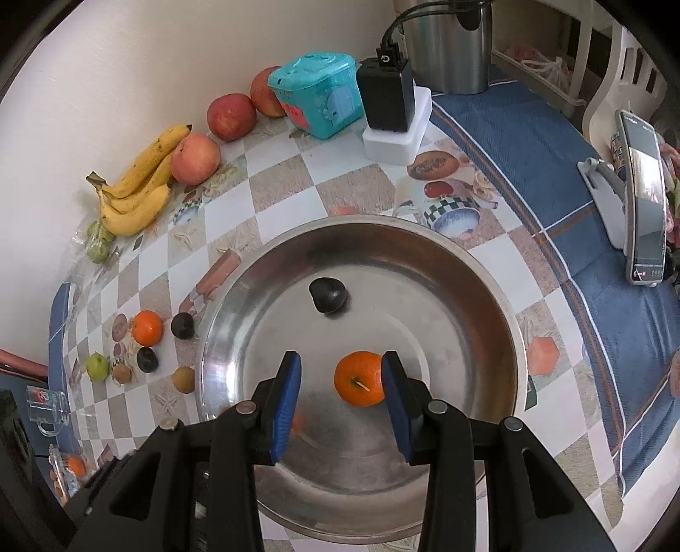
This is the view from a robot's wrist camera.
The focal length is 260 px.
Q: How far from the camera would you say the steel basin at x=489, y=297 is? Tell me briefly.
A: Around 14.5 cm.
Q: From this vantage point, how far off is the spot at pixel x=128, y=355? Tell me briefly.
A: Its depth is about 25.5 cm.
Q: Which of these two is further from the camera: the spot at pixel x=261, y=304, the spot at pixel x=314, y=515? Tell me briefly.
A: The spot at pixel x=261, y=304 is further away.
